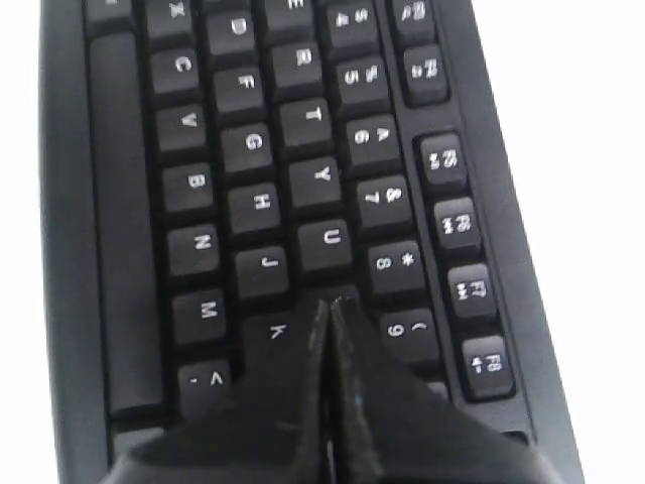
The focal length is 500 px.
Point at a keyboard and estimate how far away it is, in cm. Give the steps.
Pixel: (253, 151)
Edge pixels: (45, 242), (525, 241)
Size in pixels = √((525 − 45)² + (242 − 241)²) = 480 px
Physical size ≈ 14.2 cm
Depth = focal length × physical size ÷ size in pixels = 500 × 14.2 ÷ 480 = 14.8 cm
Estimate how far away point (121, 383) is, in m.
0.139
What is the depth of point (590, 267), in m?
0.149
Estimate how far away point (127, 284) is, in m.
0.144
